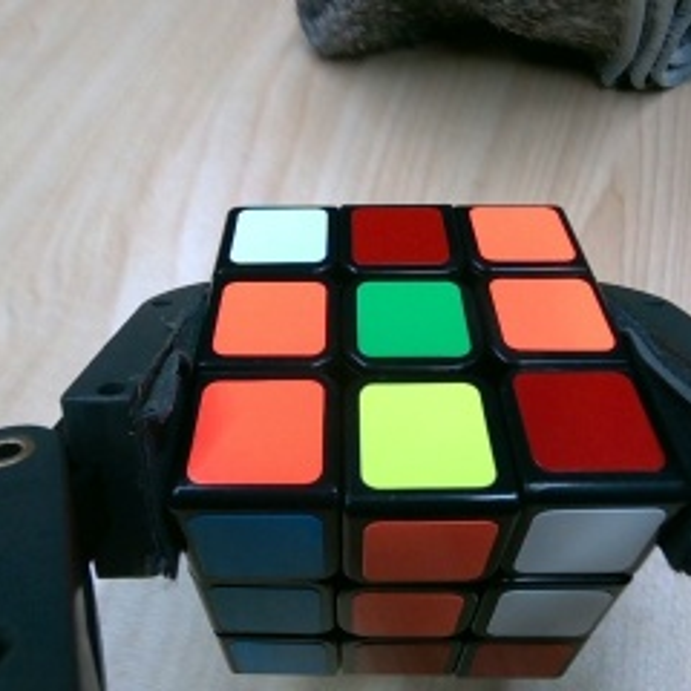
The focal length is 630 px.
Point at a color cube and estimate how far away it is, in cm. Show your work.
Pixel: (427, 496)
Edge pixels: (182, 440), (660, 440)
Apparent size = 660 − 182 = 478 px
Physical size ≈ 5.9 cm
Depth = focal length × physical size / apparent size = 630 × 5.9 / 478 = 7.8 cm
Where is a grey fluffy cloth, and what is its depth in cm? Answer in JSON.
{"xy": [655, 41], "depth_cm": 18.6}
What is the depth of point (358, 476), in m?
0.074
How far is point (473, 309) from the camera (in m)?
0.093
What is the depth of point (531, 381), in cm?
8.3
